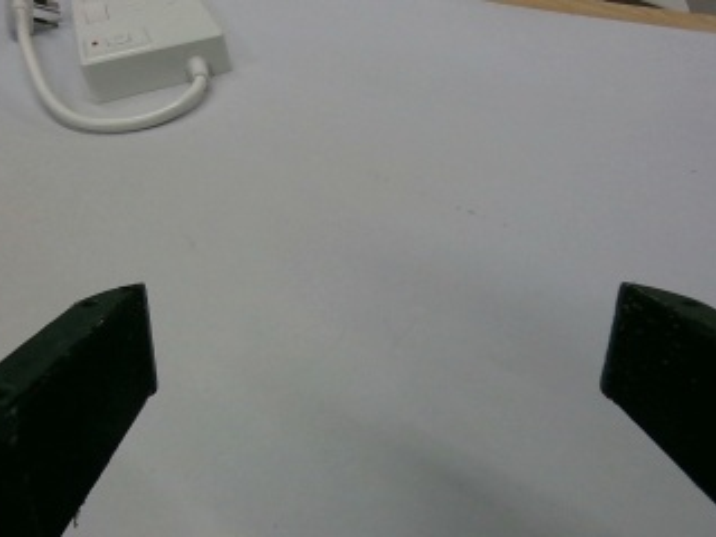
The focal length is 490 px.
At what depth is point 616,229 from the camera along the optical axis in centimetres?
20.2

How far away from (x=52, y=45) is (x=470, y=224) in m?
0.339

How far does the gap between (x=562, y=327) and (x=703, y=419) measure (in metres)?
0.095

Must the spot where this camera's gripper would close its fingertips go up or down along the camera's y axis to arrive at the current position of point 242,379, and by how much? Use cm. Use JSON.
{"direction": "down", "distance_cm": 3.0}

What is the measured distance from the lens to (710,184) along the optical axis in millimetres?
220

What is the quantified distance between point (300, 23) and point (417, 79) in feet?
0.396

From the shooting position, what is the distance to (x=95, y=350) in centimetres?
7.0

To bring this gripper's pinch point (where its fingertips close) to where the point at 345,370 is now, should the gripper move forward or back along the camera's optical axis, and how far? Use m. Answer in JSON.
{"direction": "forward", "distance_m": 0.047}

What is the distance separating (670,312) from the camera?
0.267 ft

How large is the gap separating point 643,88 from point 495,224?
149mm

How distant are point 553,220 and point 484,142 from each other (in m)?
0.062

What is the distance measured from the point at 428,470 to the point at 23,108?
30.9 cm

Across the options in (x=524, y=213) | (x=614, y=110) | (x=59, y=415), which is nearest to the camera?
(x=59, y=415)

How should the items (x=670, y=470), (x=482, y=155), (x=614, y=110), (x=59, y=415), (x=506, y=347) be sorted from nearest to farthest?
1. (x=59, y=415)
2. (x=670, y=470)
3. (x=506, y=347)
4. (x=482, y=155)
5. (x=614, y=110)

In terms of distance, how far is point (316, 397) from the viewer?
15.3 cm

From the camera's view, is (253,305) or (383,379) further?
(253,305)

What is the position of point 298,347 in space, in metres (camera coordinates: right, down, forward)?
(-0.021, 0.027, 0.166)

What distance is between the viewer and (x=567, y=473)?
0.449 ft

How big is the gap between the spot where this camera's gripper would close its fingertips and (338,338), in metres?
0.059

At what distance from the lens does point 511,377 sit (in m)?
0.157

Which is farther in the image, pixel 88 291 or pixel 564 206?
pixel 564 206

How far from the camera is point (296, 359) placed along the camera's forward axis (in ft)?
0.534

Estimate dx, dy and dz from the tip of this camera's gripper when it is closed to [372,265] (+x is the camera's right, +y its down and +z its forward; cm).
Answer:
(0.3, -0.8, 7.9)

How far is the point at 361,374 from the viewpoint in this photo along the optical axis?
0.159 metres

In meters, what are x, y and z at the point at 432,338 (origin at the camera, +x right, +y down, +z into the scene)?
(0.025, 0.024, 0.168)

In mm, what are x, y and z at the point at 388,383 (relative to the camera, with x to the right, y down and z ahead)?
(9, 37, 156)
